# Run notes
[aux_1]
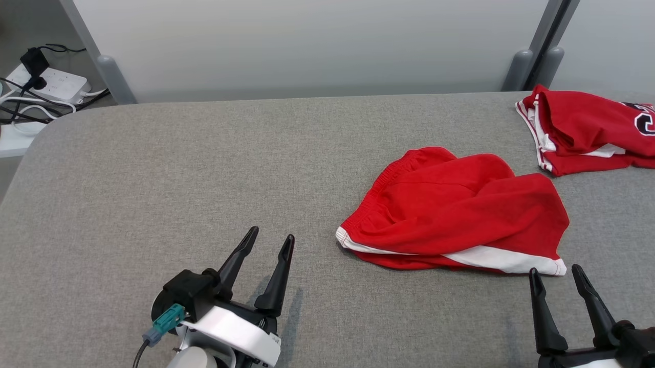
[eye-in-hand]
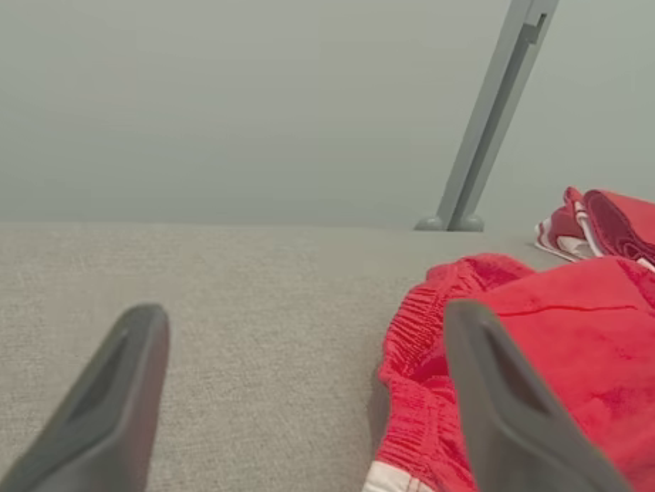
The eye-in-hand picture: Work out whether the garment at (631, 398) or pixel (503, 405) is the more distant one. the garment at (631, 398)
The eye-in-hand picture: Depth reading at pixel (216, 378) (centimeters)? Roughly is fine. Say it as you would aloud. twenty-nine centimetres
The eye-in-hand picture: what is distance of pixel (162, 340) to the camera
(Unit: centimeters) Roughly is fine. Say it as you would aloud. ten centimetres
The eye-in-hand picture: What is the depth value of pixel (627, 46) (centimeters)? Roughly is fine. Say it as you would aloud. ninety centimetres
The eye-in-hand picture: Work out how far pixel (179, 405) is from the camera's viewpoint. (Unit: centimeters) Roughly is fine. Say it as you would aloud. twenty-seven centimetres
